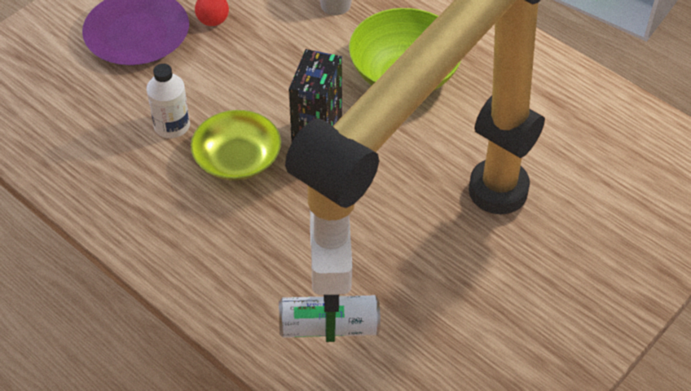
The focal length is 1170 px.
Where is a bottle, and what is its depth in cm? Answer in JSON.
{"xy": [168, 103], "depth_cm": 190.0}
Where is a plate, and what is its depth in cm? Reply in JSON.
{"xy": [135, 30], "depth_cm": 212.0}
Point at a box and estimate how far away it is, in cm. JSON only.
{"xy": [315, 90], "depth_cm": 180.9}
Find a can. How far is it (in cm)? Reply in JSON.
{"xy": [313, 316], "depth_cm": 153.9}
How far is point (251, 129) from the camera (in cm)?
196.3
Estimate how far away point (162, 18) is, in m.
2.138
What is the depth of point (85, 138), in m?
1.966
